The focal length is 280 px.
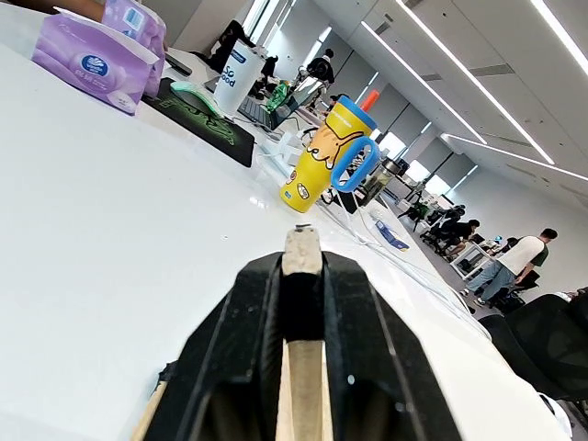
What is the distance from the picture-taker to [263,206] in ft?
1.462

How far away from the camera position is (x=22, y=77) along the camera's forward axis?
29.2 cm

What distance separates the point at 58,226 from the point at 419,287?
66.1cm

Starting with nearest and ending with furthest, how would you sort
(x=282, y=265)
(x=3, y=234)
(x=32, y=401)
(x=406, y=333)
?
1. (x=406, y=333)
2. (x=282, y=265)
3. (x=32, y=401)
4. (x=3, y=234)

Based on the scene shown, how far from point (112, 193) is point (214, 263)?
10.9cm

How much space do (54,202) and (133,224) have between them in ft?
0.175

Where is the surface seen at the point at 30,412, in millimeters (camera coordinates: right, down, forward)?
(-116, 75, 117)

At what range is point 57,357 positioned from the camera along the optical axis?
138 mm

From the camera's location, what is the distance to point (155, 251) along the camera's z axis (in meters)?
0.232

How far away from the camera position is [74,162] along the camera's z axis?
25.1 cm

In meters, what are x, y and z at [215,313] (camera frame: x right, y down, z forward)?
(-0.020, 0.018, 0.066)

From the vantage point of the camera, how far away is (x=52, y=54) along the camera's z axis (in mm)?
327

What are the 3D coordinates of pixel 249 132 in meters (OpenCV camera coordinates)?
(-0.140, -0.299, 0.774)

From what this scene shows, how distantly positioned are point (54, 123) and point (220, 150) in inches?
10.63

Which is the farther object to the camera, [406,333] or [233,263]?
[233,263]

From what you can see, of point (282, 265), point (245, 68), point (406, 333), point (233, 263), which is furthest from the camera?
point (245, 68)

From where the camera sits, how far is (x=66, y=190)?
22.0 cm

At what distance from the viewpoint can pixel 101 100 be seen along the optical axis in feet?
1.221

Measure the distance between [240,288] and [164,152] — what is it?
0.369 metres

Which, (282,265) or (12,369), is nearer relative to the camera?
(282,265)

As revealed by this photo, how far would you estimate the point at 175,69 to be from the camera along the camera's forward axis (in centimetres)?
77.9

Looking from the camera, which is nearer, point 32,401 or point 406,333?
point 406,333

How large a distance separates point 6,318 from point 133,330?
0.193 feet
